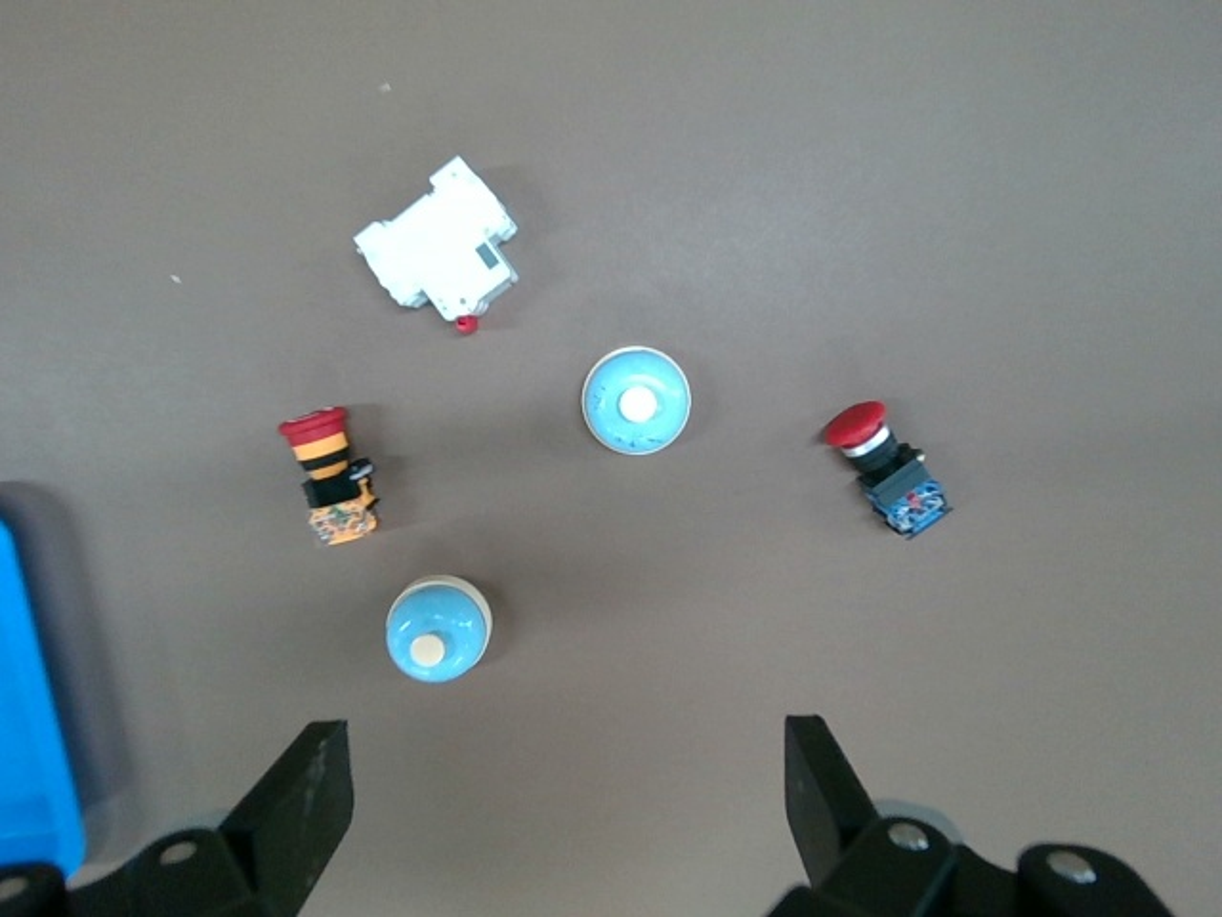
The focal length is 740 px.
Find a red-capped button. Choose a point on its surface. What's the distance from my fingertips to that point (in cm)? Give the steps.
Where the fingertips would meet: at (566, 730), depth ~ 16.4 cm
Red-capped button: at (854, 425), depth ~ 42.5 cm
Forward = object depth - fingertip depth = 42.5 - 16.4 = 26.1 cm
Right of the fingertips ~ 14.8 cm
Down from the fingertips ~ -8.1 cm
Distance = sqrt(forward**2 + right**2 + down**2) = sqrt(26.1**2 + 14.8**2 + (-8.1)**2) = 31.1 cm
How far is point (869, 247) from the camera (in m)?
0.43
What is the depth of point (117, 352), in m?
0.44
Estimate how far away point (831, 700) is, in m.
0.48
